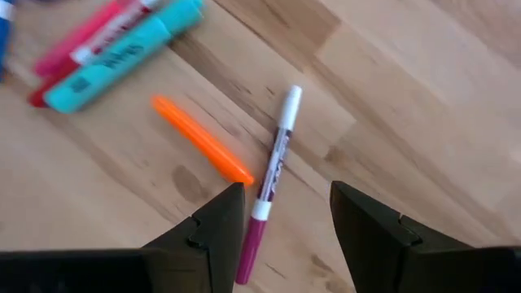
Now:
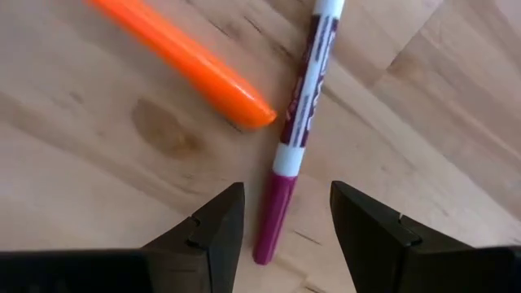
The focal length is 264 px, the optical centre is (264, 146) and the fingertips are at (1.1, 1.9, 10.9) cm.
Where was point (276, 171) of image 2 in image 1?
[253, 216]
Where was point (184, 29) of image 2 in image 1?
[207, 129]
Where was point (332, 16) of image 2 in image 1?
[286, 128]
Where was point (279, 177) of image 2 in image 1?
[255, 221]
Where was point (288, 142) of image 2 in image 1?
[260, 197]
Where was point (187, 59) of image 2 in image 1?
[204, 143]
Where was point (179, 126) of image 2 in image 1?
[199, 184]
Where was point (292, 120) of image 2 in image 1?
[262, 184]
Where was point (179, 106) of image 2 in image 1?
[200, 172]
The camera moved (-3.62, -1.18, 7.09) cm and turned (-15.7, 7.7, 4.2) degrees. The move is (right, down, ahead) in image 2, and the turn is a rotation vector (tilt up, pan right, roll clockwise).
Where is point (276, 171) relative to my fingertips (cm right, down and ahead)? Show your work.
Same point in image 1: (253, 216)
Lens distortion: small
Without the rotation = (253, 216) rotated by (15.7, -7.7, -4.2) degrees = (220, 144)
Disparity in x = 220 - 276 = -56 px
Pixels from centre = 220 - 264 = -44 px
Depth = (focal length * move right - pixels from centre * move ahead) / disparity = (264 * (-3.62) - (-44) * 7.09) / (-56) = (-955.68 - (-311.96)) / (-56) = -643.72 / (-56) = 11.5 cm
Right of the camera = (x - centre x) * depth / focal length = (276 - 264) * 11.5 / 264 = 0.5 cm
Down from the camera = (y - centre y) * depth / focal length = (171 - 146) * 11.5 / 264 = 1.1 cm
From the fingertips = (right, down, depth) - fingertips = (0.5, 1.1, 11.5) - (1.1, 1.9, 10.9) = (-0.6, -0.8, 0.6) cm
Between the fingers? maybe
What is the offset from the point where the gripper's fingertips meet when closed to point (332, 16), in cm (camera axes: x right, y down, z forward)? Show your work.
Same point in image 1: (286, 128)
Lens distortion: small
Without the rotation = (286, 128) rotated by (15.7, -7.7, -4.2) degrees = (246, 52)
Disparity in x = 246 - 332 = -86 px
Pixels from centre = 246 - 264 = -18 px
Depth = (focal length * move right - pixels from centre * move ahead) / disparity = (264 * (-3.62) - (-18) * 7.09) / (-86) = (-955.68 - (-127.62)) / (-86) = -828.06 / (-86) = 9.6 cm
Right of the camera = (x - centre x) * depth / focal length = (332 - 264) * 9.6 / 264 = 2.5 cm
Down from the camera = (y - centre y) * depth / focal length = (16 - 146) * 9.6 / 264 = -4.7 cm
From the fingertips = (right, down, depth) - fingertips = (2.5, -4.7, 9.6) - (1.1, 1.9, 10.9) = (1.4, -6.6, -1.3) cm
Between the fingers? no
